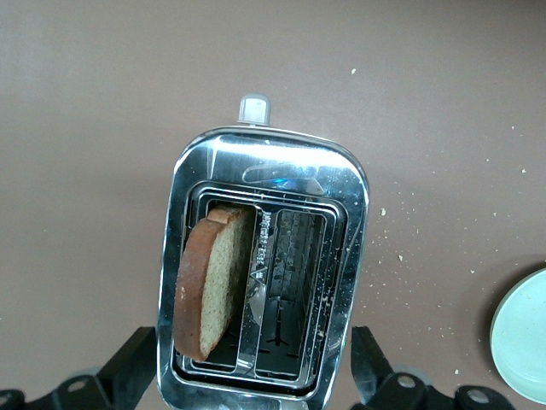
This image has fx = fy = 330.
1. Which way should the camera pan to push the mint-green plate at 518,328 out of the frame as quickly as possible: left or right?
Left.
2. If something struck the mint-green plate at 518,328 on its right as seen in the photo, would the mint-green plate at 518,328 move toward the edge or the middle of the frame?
The middle.
